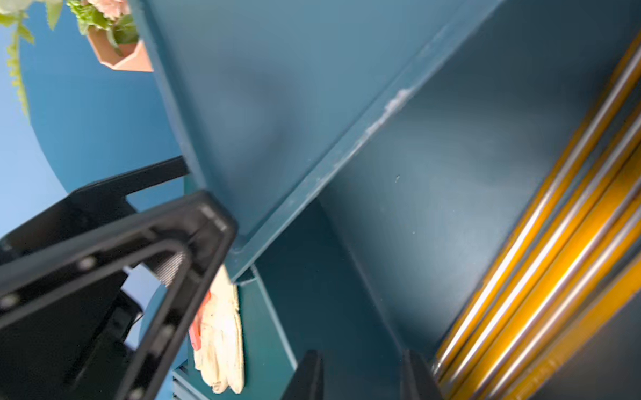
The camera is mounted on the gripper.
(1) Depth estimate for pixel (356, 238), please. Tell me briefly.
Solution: Looking through the camera, pixel (356, 238) is about 18.9 cm away.
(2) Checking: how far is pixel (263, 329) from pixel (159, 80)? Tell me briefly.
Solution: Pixel (263, 329) and pixel (159, 80) are 40.6 cm apart.
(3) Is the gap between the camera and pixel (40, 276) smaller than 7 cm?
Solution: no
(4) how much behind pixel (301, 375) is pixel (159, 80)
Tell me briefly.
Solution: Subtracting the depth of pixel (301, 375) from that of pixel (159, 80) gives 8.1 cm.
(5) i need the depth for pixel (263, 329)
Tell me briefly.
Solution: The depth of pixel (263, 329) is 51.7 cm.
